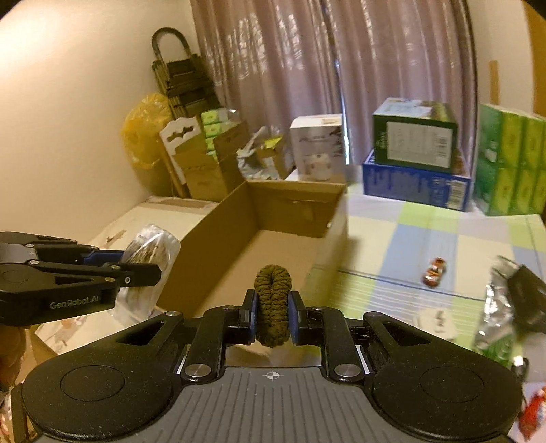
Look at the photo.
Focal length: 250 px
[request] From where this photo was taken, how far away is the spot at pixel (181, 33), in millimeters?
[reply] Depth: 1465 millimeters.
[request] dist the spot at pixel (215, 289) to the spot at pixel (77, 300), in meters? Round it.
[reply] About 0.37 meters.
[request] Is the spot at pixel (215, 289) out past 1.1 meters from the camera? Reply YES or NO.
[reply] NO
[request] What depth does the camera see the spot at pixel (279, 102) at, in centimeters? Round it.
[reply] About 162 centimeters from the camera.
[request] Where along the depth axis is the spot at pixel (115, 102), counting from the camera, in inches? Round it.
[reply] 49 inches.
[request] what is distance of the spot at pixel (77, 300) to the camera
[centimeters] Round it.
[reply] It's 10 centimeters away.
